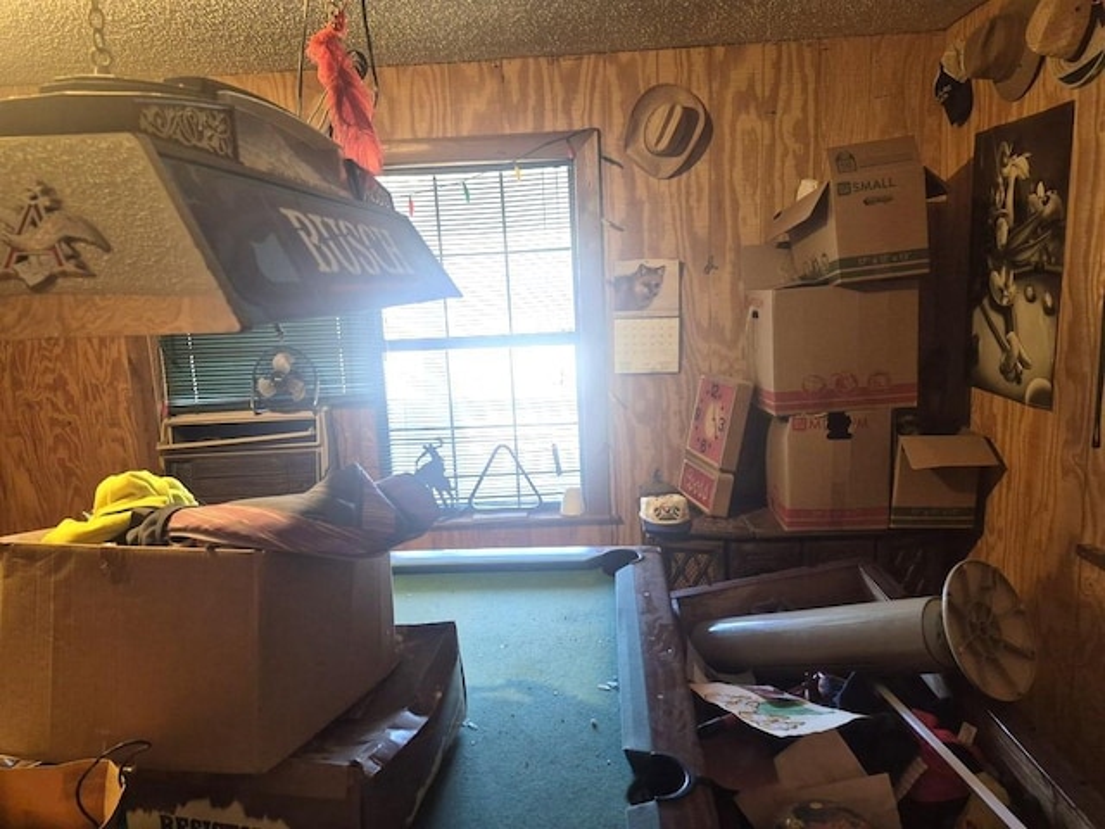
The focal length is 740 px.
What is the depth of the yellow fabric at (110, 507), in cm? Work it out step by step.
Edge pixels: (42, 541), (179, 480)
Physical span ≈ 25.5 cm
Span in the image = sqrt((179 - 42)^2 + (541 - 480)^2) = 150 px
Distance = focal length * physical span / span in the image = 740 * 25.5 / 150 = 125.8 cm
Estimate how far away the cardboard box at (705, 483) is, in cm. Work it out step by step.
Edge pixels: (678, 478), (732, 499)
Physical span ≈ 20.8 cm
Span in the image = sqrt((732 - 678)^2 + (499 - 478)^2) = 58 px
Distance = focal length * physical span / span in the image = 740 * 20.8 / 58 = 265.4 cm
